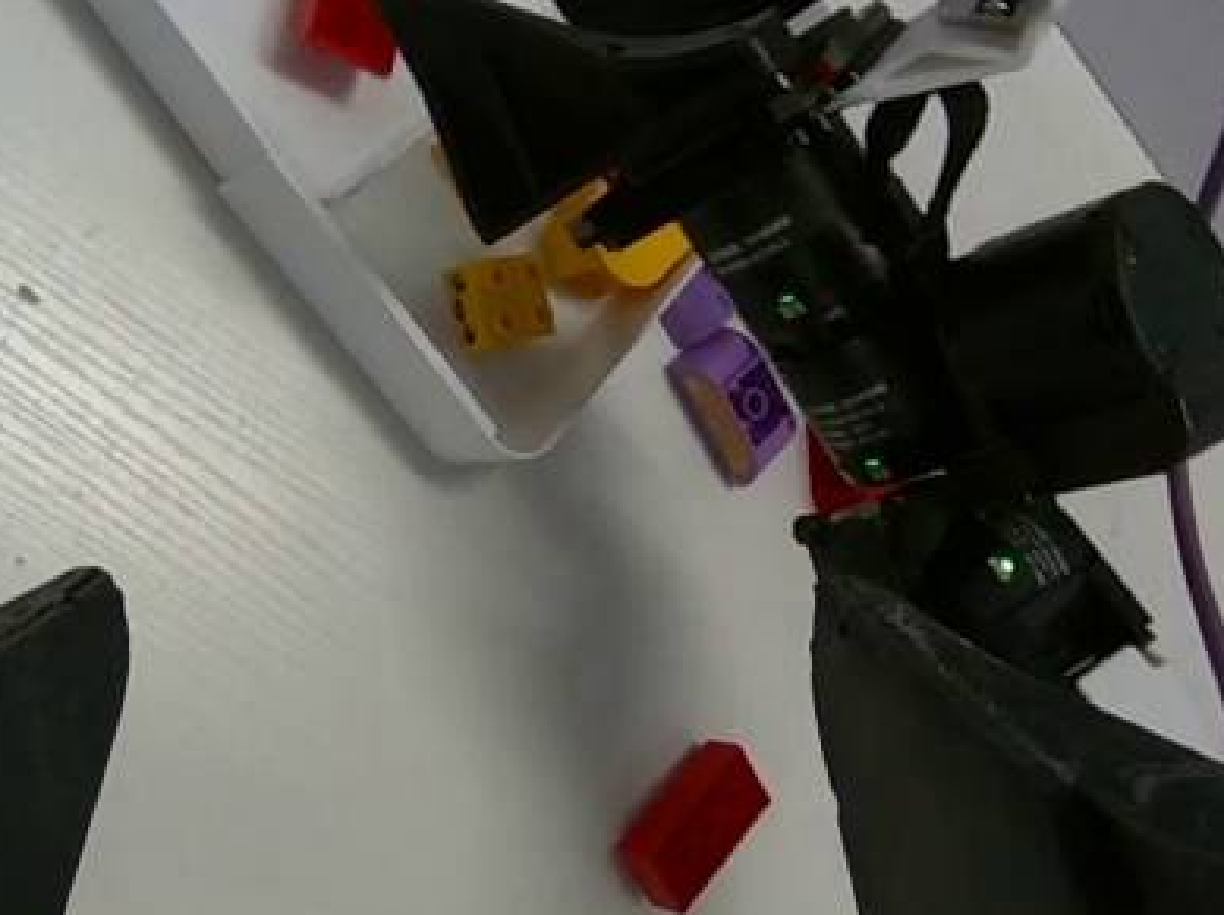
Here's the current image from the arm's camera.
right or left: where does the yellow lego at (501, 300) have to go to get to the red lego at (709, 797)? right
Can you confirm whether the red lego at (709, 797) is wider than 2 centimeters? yes
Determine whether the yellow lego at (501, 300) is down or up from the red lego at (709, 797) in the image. up
